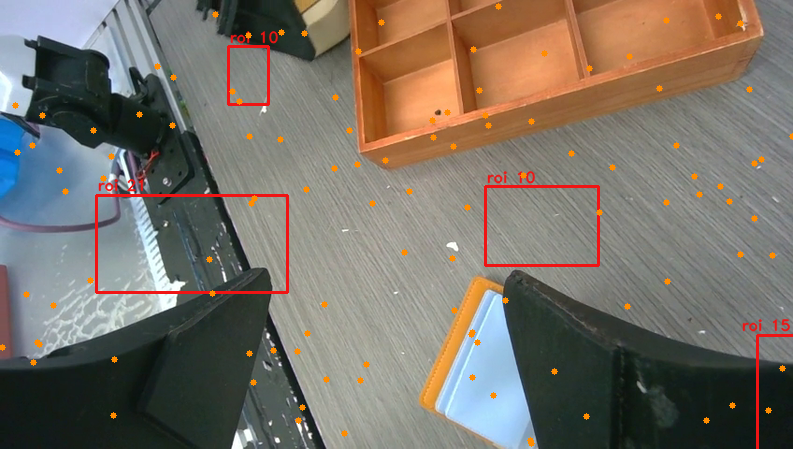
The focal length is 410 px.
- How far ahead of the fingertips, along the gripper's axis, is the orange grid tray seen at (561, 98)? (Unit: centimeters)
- 15.7 centimeters
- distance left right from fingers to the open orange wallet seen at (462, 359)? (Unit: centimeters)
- right 5.3 centimeters
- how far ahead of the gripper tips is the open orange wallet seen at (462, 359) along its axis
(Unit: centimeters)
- 3.1 centimeters
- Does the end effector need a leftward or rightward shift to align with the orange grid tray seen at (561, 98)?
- right
